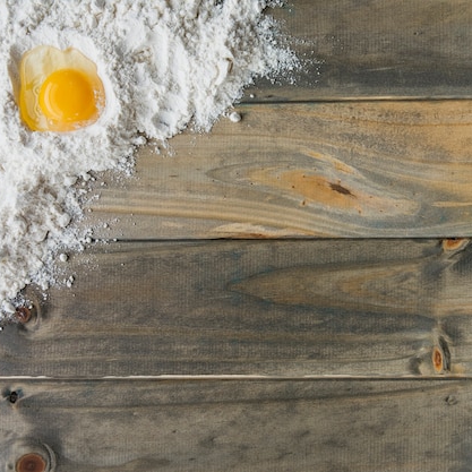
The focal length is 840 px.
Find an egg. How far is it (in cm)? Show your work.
Pixel: (59, 89)
Opposite edges: (23, 57), (95, 121)
Size in the image = √((95 − 23)² + (121 − 57)²) = 96 px
Physical size ≈ 6.8 cm
Depth = focal length × physical size ÷ size in the image = 840 × 6.8 ÷ 96 = 59.5 cm
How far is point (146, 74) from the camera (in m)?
0.58
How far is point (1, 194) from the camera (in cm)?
58.6
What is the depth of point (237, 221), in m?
0.60
